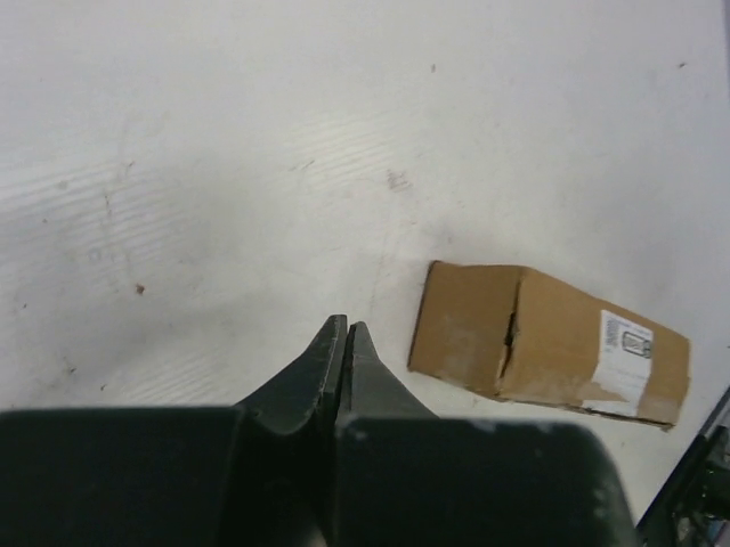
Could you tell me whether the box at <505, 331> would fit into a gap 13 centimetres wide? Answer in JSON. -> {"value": true}
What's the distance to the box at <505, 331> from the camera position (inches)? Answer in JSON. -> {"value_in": 8.9}
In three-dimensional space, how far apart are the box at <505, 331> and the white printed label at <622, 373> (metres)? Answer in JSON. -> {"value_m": 0.116}
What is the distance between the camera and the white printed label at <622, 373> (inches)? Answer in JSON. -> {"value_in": 11.2}
